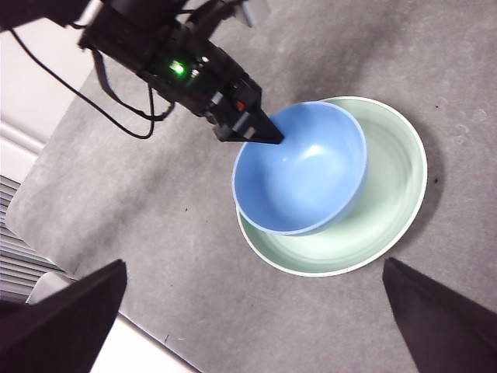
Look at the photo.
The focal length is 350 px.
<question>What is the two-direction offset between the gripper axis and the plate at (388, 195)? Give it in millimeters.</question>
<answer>right: 128 / down: 59</answer>
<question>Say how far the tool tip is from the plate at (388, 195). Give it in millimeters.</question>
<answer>251</answer>
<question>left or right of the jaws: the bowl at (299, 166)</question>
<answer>right</answer>
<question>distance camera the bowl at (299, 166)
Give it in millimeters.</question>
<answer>390</answer>
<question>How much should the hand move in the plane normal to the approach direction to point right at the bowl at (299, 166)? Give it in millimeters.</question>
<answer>right: 50 / down: 50</answer>
